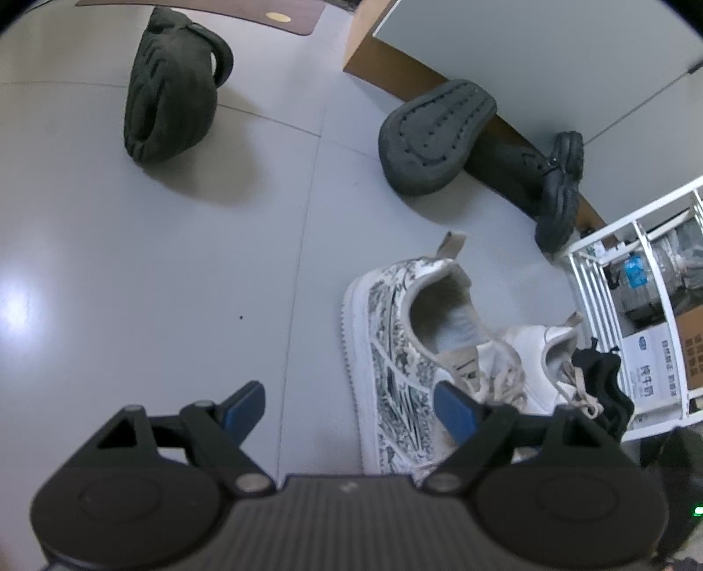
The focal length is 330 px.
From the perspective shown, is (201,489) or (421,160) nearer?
(201,489)

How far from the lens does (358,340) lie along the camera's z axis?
0.26m

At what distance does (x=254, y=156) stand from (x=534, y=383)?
1.236 feet

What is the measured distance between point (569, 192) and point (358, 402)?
0.55 meters

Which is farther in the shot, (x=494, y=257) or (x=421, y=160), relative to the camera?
(x=494, y=257)

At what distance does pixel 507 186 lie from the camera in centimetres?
52.7

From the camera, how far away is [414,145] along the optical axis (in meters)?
0.35

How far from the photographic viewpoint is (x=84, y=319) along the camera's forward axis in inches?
7.43

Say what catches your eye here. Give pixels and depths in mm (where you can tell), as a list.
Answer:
- patterned sneaker (395, 351): 218 mm
- white wire rack (615, 272)
- brown doormat (281, 17)

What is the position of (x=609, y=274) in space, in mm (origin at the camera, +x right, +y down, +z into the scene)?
(800, -107, 749)

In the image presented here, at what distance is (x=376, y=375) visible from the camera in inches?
9.16

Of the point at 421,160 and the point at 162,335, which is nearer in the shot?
the point at 162,335

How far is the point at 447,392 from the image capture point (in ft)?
0.41

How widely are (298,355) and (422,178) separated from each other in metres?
0.25

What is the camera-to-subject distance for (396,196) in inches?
15.61

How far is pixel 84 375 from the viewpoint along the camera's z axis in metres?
0.18

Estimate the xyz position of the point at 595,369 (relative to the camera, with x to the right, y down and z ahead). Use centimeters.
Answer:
(35.7, 8.6, 36.2)

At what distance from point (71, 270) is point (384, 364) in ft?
0.86
